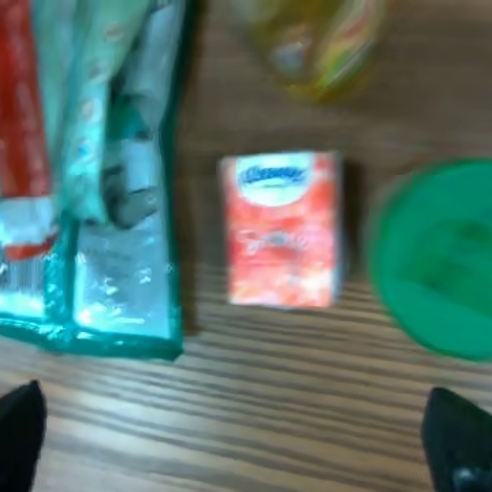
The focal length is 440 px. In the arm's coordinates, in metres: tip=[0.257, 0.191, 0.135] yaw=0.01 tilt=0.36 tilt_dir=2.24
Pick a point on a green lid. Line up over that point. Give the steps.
Green lid: pixel (481, 248)
Spot straight below the gripper: (291, 282)
Error right in the image ≈ 0.065 m
Error up in the image ≈ 0.027 m
Image right, in the arm's axes = (cos(yaw), sin(yaw)) = (cos(0.01), sin(0.01)) = (1.000, 0.010)
Image up, in the arm's axes = (-sin(yaw), cos(yaw)) = (-0.010, 1.000)
Move = error right × image right + error up × image up = 0.065 × (1.000, 0.010) + 0.027 × (-0.010, 1.000) = (0.065, 0.028) m
New position = tip + move = (0.257, 0.191) + (0.065, 0.028) = (0.322, 0.219) m
Distance to move = √(0.065² + 0.028²) = 0.071 m
Lined up already (within 0.02 m)? 0.071 ≥ 0.02, so no
